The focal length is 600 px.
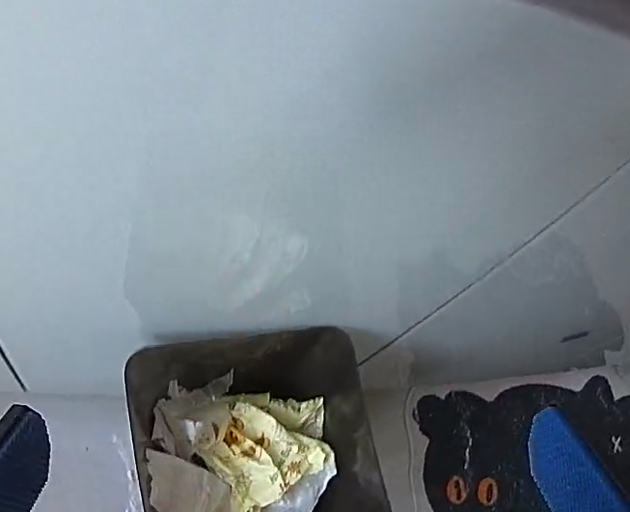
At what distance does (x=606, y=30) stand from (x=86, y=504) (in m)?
0.78

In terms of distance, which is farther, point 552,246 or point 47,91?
point 552,246

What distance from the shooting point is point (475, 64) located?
22.0 centimetres

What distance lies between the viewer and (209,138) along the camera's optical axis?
9.84 inches

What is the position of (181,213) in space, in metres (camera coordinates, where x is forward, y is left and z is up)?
(0.309, 0.070, 0.022)

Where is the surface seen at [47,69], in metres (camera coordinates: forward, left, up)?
(0.195, 0.098, 0.068)

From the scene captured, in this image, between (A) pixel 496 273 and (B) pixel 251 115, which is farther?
(A) pixel 496 273

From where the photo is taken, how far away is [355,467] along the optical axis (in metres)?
0.51

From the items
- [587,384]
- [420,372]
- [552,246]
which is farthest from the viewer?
[587,384]

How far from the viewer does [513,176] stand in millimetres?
311

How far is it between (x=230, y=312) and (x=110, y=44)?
0.29 metres

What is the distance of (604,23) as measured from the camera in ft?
0.63

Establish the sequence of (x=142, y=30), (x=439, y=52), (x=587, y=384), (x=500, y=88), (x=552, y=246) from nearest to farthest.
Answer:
(x=142, y=30) < (x=439, y=52) < (x=500, y=88) < (x=552, y=246) < (x=587, y=384)

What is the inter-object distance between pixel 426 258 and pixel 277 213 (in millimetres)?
128

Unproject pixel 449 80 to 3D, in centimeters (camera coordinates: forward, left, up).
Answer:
(22.9, -5.5, 7.1)

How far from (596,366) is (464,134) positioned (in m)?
0.97

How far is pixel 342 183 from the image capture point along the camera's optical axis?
11.70 inches

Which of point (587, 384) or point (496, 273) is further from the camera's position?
point (587, 384)

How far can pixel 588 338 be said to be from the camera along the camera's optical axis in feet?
2.55

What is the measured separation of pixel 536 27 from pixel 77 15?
0.16m

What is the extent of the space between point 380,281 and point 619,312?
1.302 feet

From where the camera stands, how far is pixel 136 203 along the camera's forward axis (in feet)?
0.96

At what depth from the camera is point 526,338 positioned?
701 mm
